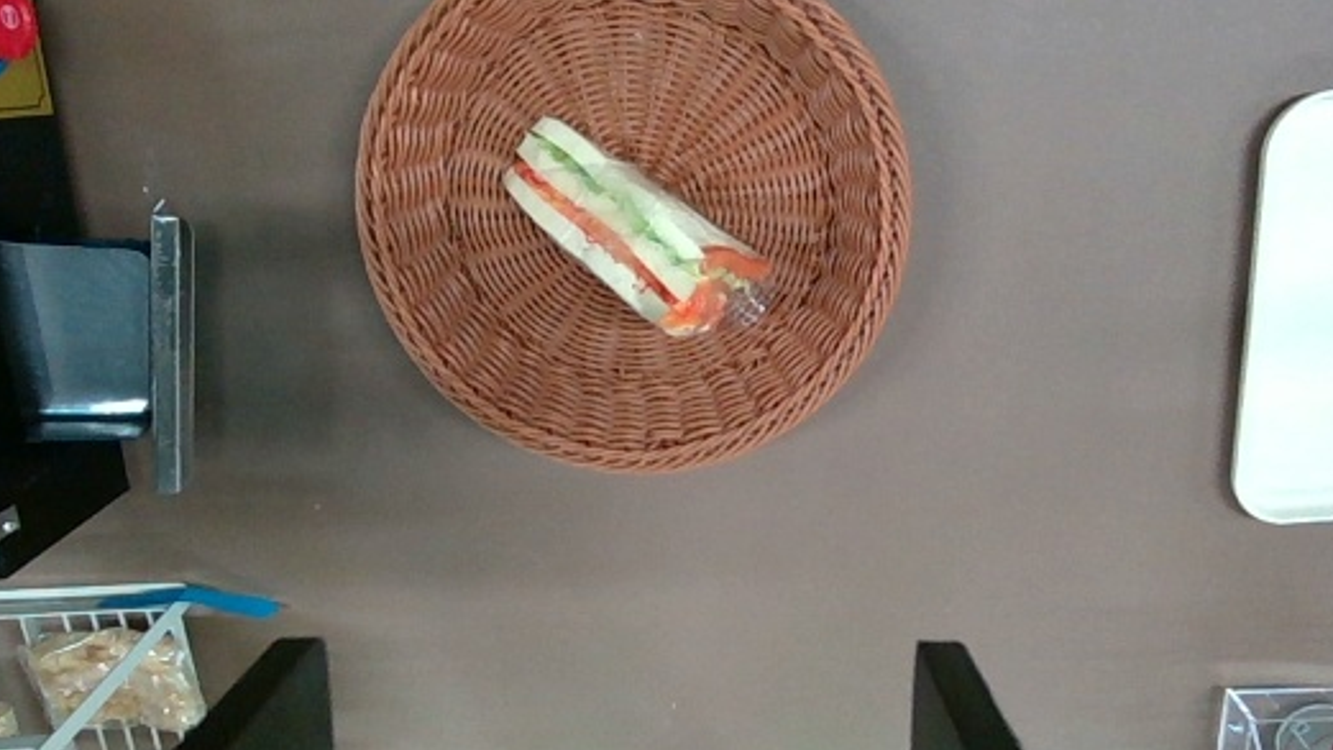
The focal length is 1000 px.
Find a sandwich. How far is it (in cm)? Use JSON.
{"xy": [635, 231], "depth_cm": 48.3}
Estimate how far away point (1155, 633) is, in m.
0.658
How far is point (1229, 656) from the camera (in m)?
0.662
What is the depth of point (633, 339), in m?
0.593
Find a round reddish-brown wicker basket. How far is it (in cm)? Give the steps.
Position in the image: (492, 55)
Edges: (382, 305), (886, 89)
Apparent size = √((886 - 382)² + (305 - 89)²) = 548 px
Real size ≈ 29.3 cm
Distance from the camera = focal length · real size / apparent size = 1000 · 29.3 / 548 = 53.5 cm
